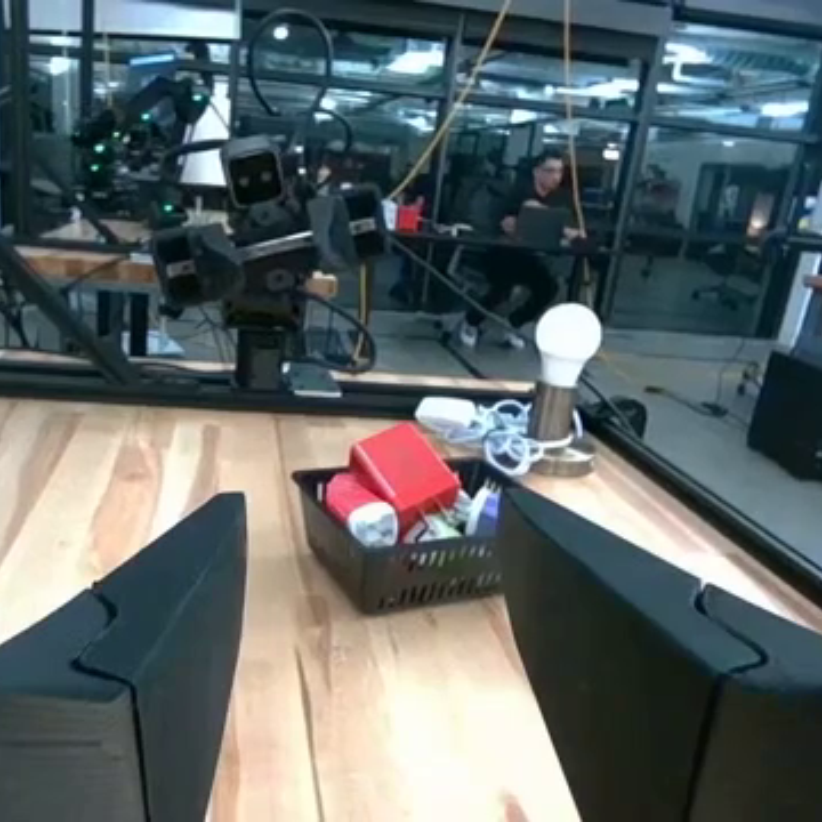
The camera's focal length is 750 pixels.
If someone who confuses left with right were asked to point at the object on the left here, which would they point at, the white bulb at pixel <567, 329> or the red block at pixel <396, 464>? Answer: the white bulb
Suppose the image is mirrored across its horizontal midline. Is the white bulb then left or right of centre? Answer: right
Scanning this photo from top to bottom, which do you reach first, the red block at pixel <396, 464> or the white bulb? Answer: the white bulb
